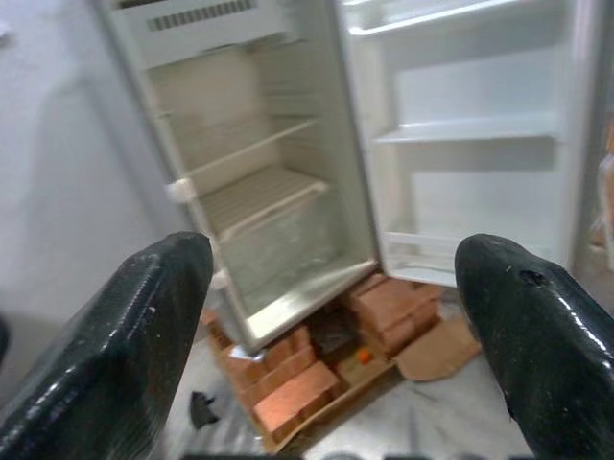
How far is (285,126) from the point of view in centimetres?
101.7

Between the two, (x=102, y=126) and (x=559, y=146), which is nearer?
(x=559, y=146)

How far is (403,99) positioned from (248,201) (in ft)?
1.33

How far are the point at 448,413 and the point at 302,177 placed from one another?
2.091ft

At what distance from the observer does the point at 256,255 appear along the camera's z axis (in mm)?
900

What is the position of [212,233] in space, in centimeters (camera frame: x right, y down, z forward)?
(-20.4, 0.9, 81.6)

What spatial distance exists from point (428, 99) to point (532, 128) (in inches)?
7.42

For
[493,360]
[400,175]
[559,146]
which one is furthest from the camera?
[400,175]

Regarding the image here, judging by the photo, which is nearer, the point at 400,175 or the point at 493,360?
the point at 493,360

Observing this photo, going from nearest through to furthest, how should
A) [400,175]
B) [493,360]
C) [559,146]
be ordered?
1. [493,360]
2. [559,146]
3. [400,175]

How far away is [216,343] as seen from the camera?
108.8 cm

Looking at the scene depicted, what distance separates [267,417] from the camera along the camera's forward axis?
0.85 meters

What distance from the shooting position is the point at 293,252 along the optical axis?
0.96 m

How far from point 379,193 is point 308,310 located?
1.036ft

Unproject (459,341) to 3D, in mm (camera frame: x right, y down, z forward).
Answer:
(361, 275, 949)

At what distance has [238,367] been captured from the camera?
88.3cm

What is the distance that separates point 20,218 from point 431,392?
1063 mm

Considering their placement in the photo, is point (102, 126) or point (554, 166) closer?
point (554, 166)

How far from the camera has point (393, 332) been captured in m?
0.93

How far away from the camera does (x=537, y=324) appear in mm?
68

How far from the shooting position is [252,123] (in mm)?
1030

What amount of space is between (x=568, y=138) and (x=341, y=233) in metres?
0.54

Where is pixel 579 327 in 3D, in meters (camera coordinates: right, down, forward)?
(0.043, 0.016, 0.062)
